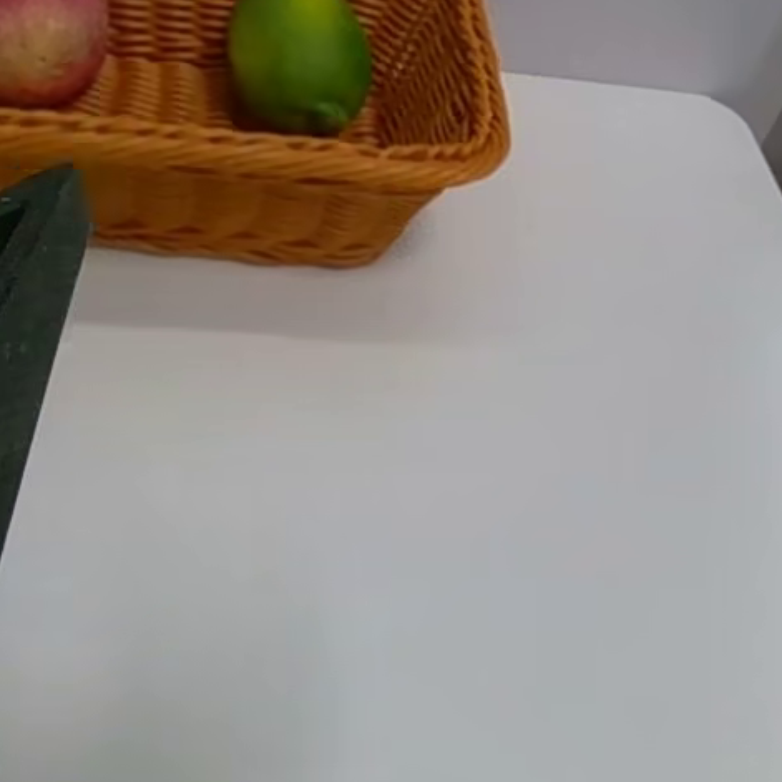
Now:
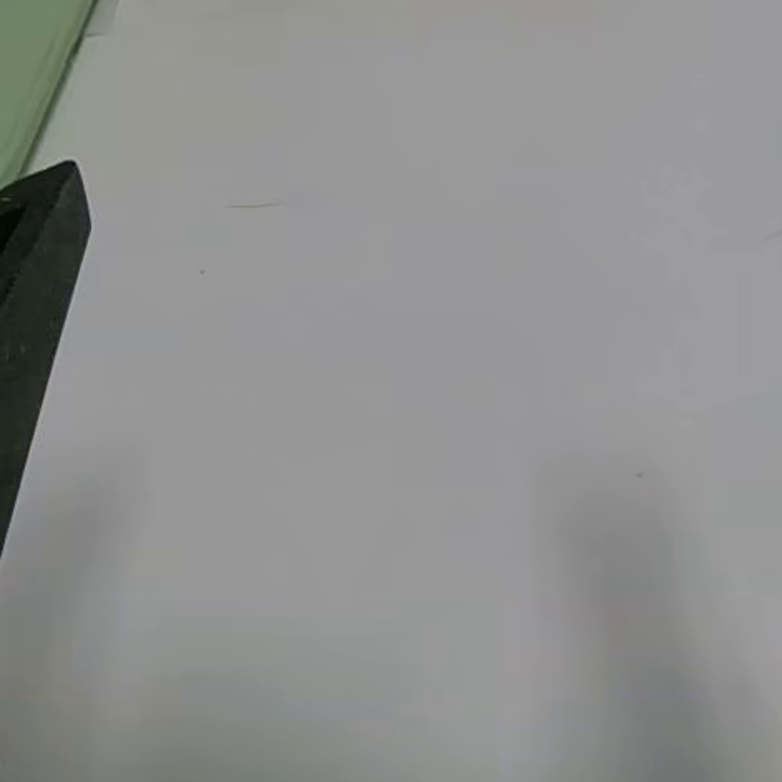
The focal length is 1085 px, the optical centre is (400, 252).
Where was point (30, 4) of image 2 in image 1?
out of view
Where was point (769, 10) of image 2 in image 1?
[505, 571]
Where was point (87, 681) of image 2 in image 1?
out of view
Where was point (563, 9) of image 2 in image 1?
[327, 562]
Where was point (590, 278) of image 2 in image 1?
out of view
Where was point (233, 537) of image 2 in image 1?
out of view
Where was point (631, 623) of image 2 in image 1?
out of view
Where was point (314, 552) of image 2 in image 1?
out of view
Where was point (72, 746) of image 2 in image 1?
out of view
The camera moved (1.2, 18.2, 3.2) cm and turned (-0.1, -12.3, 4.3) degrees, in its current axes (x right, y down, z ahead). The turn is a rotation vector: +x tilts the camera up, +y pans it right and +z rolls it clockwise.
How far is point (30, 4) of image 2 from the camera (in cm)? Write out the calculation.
In image 1: out of view, so can't triangulate
Depth by eye ≈ 34.5 cm
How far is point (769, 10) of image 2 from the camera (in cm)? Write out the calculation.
In image 1: (505, 571)
Lens distortion: small
Without the rotation = (505, 571) rotated by (0.1, 12.3, -4.3) degrees = (774, 566)
Disparity in y = 566 - 10 = 556 px
Pixels from centre = 566 - 252 = 314 px
Depth = (focal length * move down - pixels from centre * move ahead) / disparity = (1085 * 18.2 - 314 * 3.2) / 556 = (19747 - 1004.8) / 556 = 18742.2 / 556 = 33.7 cm
